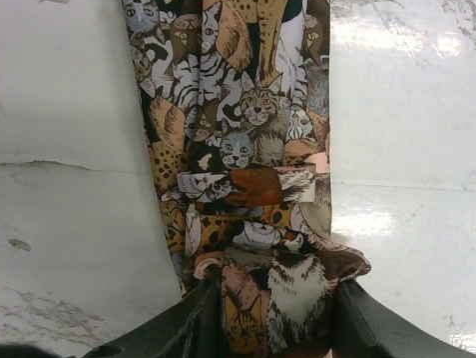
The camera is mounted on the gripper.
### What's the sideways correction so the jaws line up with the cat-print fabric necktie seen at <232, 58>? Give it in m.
Close to 0.014 m to the left.

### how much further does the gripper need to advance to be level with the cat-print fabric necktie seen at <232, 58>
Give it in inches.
Around 1.5 in forward.

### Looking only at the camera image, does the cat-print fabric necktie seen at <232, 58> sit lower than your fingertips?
No.

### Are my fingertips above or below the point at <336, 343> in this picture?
The fingertips appear above the point at <336, 343> in the picture.

